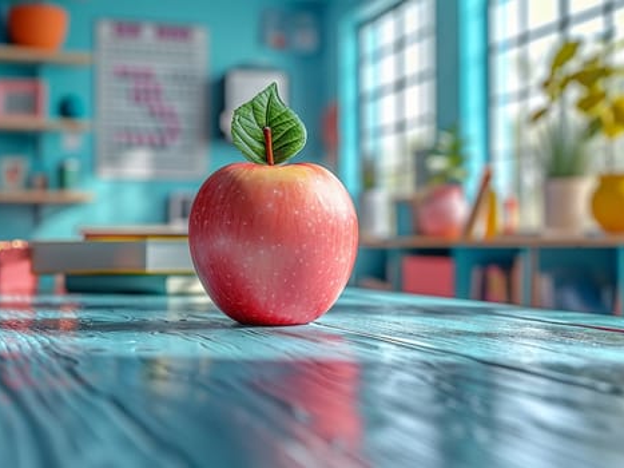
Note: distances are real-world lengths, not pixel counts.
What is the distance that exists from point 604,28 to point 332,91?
8.19 ft

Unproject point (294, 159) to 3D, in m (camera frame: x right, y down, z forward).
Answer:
(-0.11, -0.48, 6.05)

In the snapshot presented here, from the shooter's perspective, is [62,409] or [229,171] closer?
[62,409]

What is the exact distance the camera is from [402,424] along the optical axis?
14.5 inches

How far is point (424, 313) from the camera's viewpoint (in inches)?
37.6

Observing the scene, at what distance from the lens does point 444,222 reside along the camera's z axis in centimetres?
427

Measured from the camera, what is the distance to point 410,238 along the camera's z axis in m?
4.54

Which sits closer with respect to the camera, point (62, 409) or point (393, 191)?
point (62, 409)

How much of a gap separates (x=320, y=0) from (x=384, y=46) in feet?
2.29

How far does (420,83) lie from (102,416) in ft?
16.7

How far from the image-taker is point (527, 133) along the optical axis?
4.39 meters

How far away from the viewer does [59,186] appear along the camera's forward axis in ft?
18.0

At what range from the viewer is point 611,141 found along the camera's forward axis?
12.1ft

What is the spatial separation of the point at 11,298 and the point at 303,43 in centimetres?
516

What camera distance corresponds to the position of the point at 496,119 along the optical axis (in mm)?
4599

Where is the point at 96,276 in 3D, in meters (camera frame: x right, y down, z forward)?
(-0.30, 0.06, 1.29)

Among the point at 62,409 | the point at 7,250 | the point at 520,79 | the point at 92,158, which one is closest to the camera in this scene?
the point at 62,409

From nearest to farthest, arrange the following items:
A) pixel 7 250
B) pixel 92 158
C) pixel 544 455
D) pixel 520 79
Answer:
pixel 544 455
pixel 7 250
pixel 520 79
pixel 92 158

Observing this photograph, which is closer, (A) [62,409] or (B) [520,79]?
(A) [62,409]

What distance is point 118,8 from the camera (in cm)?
570

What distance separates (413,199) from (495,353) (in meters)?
4.16

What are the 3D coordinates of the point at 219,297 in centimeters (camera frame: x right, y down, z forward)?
(-8, 5, 79)

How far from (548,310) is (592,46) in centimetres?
310
